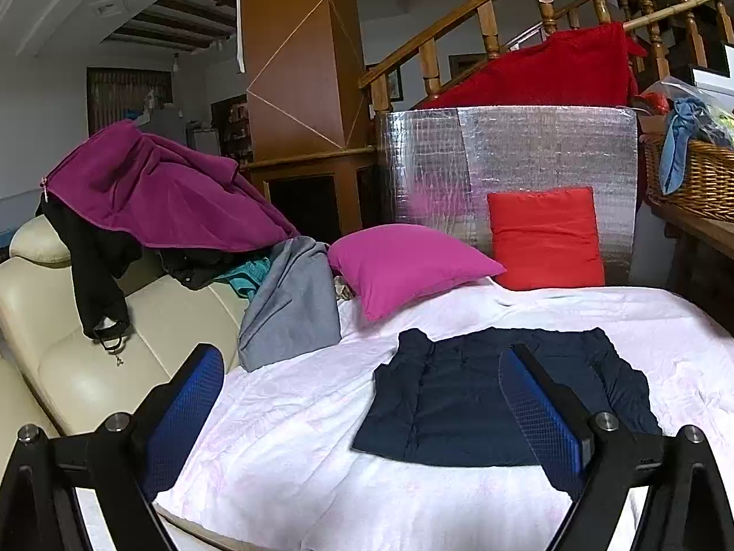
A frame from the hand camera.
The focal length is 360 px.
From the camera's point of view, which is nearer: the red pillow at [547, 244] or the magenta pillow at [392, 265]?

I'd say the magenta pillow.

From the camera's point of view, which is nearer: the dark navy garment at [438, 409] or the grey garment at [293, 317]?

I'd say the dark navy garment.

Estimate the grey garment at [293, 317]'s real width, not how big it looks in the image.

23.2 cm or so.

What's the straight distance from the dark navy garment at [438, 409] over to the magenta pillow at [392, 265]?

It comes to 42.3 cm.

